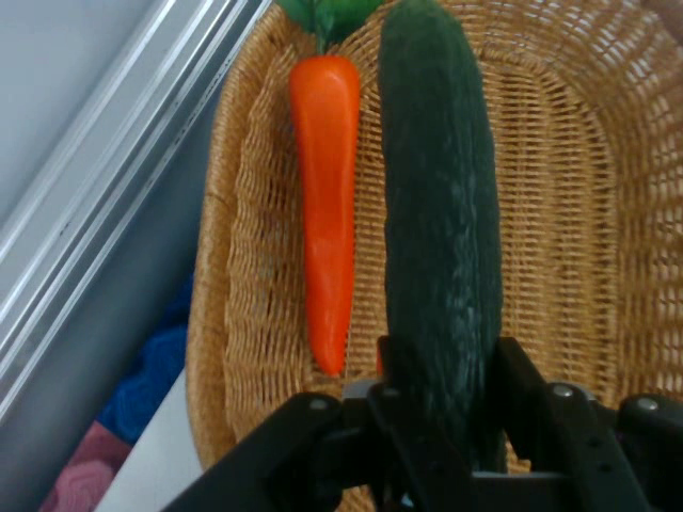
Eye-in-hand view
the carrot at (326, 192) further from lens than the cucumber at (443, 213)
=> yes
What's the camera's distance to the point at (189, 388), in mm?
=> Its depth is about 305 millimeters.
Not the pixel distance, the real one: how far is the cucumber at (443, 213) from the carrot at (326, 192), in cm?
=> It's about 18.9 centimeters.
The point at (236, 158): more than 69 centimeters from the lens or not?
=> no
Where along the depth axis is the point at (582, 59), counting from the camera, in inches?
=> It's about 15.1 inches away.
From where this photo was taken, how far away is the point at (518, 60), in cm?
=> 39.5 centimeters from the camera.
